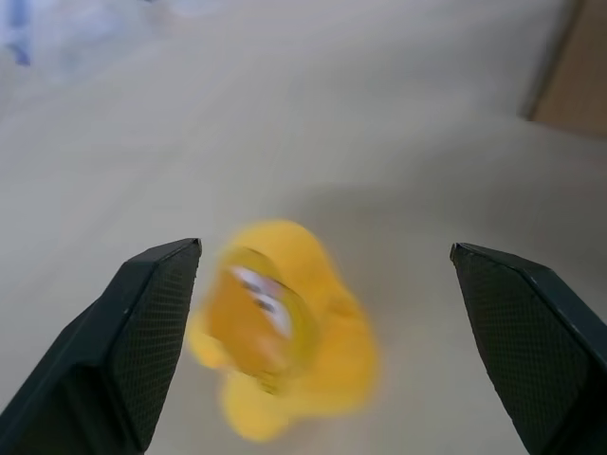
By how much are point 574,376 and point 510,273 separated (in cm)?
2.2

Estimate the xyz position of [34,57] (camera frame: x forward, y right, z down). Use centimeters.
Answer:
(47.6, -34.7, -22.3)

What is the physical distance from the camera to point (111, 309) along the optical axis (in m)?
0.063

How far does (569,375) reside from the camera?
0.198ft

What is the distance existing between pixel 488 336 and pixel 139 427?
0.074m

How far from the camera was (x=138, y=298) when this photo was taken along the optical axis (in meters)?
0.066

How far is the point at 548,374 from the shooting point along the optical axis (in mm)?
65

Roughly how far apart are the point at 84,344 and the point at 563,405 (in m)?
0.078

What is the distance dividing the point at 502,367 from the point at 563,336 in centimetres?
1.9

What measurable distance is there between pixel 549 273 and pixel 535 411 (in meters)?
0.026

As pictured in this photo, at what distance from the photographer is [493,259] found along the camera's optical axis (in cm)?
8.4

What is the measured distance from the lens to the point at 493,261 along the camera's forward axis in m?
0.084

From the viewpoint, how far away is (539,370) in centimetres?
6.7

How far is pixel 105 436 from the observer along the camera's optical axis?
0.062 metres

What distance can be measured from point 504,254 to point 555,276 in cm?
1.6

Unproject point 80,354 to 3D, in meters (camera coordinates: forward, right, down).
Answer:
(0.057, -0.034, 0.019)

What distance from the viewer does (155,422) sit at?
7.3 centimetres

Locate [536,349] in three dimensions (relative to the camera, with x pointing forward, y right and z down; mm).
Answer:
(68, 43, 22)
